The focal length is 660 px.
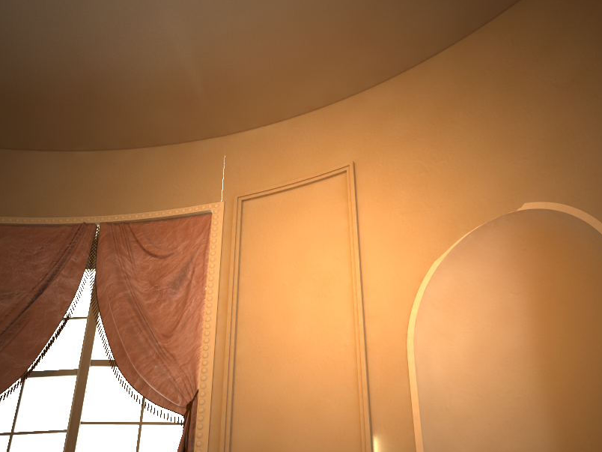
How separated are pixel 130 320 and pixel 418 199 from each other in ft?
5.13

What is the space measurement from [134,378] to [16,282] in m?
0.89

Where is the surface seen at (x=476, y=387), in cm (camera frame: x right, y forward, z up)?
(76, 280, -70)

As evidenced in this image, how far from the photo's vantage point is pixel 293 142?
3.76m

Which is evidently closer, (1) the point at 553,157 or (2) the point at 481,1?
(1) the point at 553,157

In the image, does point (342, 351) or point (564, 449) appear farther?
point (342, 351)

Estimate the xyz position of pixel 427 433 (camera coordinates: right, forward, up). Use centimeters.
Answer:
(50, 255, -82)

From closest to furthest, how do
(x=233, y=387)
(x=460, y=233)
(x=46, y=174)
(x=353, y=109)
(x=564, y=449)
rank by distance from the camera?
1. (x=564, y=449)
2. (x=460, y=233)
3. (x=233, y=387)
4. (x=353, y=109)
5. (x=46, y=174)

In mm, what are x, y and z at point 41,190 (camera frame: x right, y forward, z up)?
(-1487, 3935, 198)

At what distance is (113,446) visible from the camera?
3162mm

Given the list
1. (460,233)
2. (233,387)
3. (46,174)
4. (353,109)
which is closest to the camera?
(460,233)

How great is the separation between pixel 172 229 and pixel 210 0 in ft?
3.98

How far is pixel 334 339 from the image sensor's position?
9.71 feet

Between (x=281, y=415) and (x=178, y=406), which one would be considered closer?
(x=281, y=415)

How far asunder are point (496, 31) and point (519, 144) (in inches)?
28.4

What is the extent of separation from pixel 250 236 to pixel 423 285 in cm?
105

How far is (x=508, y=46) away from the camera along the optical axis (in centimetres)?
316

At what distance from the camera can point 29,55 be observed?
3.52m

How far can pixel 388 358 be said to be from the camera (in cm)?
277

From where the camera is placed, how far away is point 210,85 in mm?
3679

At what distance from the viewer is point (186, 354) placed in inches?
127

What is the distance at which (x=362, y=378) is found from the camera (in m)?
2.77

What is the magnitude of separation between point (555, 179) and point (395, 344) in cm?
94
